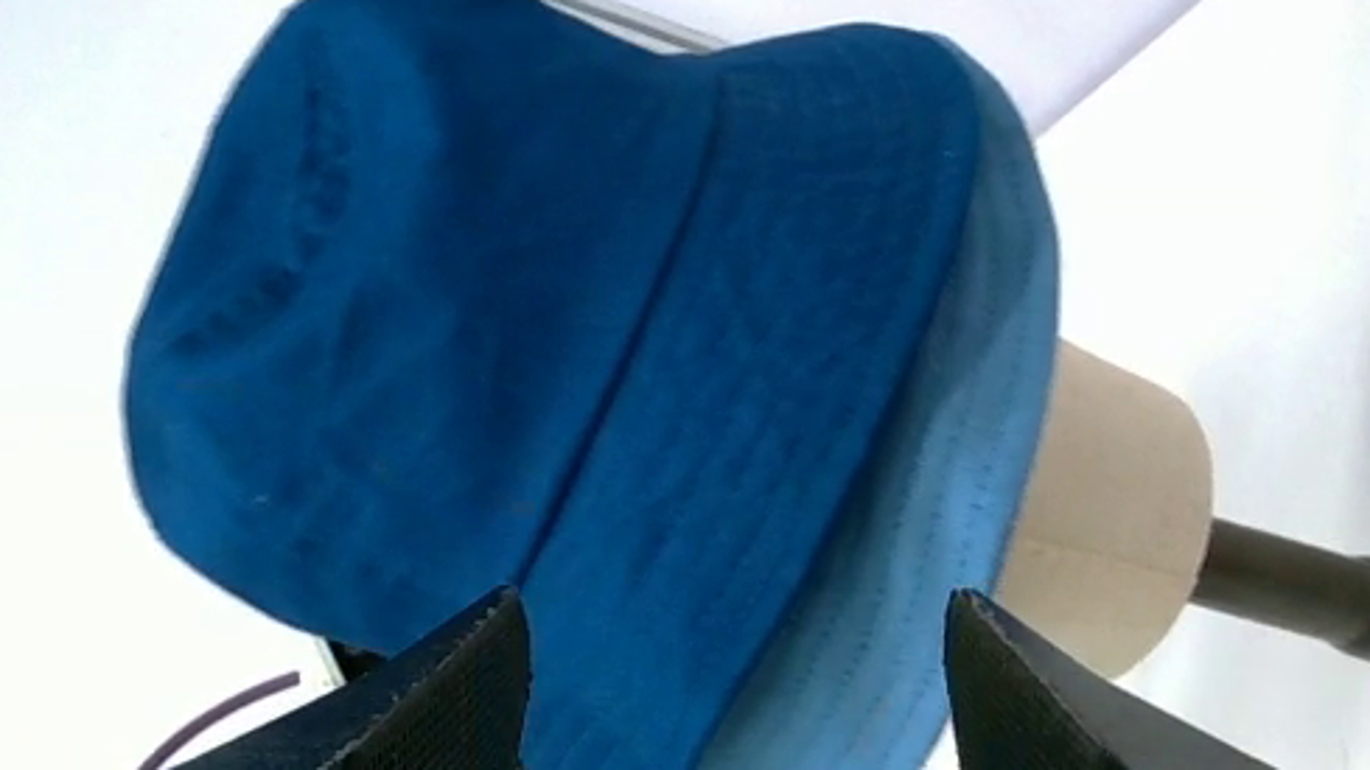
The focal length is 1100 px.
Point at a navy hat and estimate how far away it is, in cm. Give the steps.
Location: (528, 303)
Edges: (206, 150), (847, 502)
Size in the image = √((847 - 206)² + (502 - 150)²) = 731 px
True size ≈ 13.6 cm
Depth = focal length × true size / size in the image = 1100 × 13.6 / 731 = 20.5 cm
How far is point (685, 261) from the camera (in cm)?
19.2
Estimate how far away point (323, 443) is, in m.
0.19
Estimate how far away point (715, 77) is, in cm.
20.8
